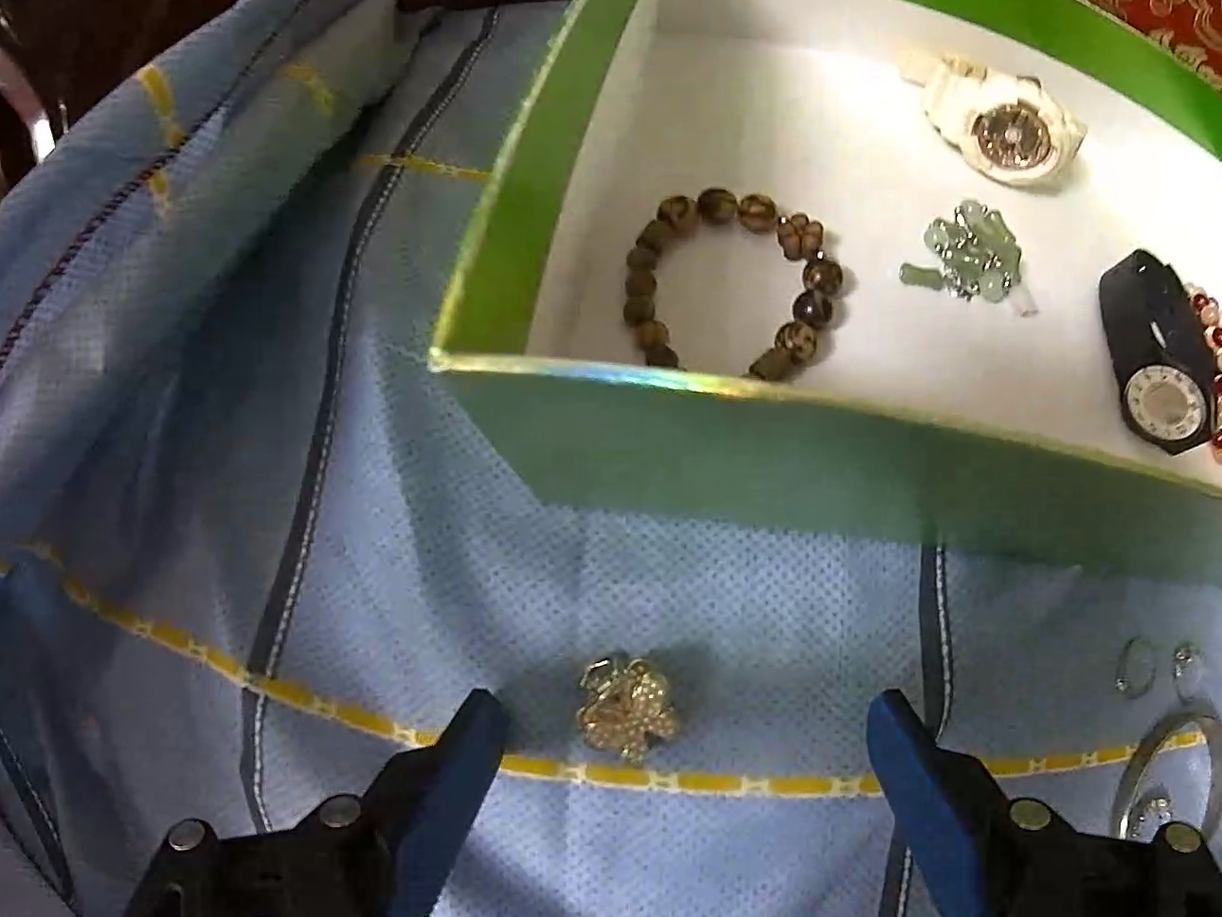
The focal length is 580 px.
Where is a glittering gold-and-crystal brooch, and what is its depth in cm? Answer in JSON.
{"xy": [627, 719], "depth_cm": 11.5}
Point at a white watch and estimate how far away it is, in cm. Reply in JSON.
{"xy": [1006, 127], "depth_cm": 13.8}
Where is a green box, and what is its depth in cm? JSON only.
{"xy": [779, 454], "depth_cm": 8.2}
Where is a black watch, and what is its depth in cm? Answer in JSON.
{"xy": [1158, 368], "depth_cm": 12.1}
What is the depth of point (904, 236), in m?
0.151
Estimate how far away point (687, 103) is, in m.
0.155
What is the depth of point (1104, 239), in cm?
15.8
